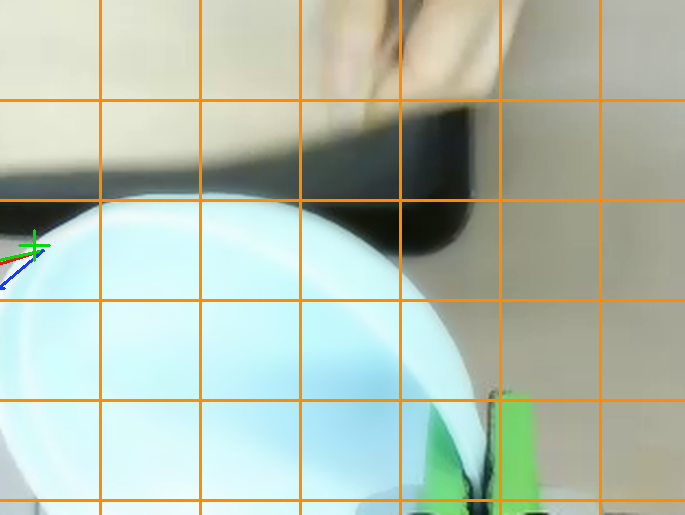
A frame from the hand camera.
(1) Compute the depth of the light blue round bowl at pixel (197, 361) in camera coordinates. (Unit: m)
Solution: ~0.175 m
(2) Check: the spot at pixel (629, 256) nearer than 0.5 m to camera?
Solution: yes
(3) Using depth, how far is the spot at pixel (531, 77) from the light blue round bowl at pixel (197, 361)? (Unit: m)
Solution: ~0.261 m
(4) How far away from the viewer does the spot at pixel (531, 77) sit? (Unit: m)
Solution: ~0.375 m
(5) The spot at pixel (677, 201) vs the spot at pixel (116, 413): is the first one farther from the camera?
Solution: yes
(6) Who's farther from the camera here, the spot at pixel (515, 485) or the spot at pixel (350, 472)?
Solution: the spot at pixel (350, 472)
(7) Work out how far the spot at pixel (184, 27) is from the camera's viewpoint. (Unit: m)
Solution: ~0.412 m
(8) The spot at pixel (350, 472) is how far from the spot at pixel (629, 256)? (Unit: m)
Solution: ~0.256 m
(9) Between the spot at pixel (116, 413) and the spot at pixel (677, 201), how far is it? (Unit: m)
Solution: ~0.296 m
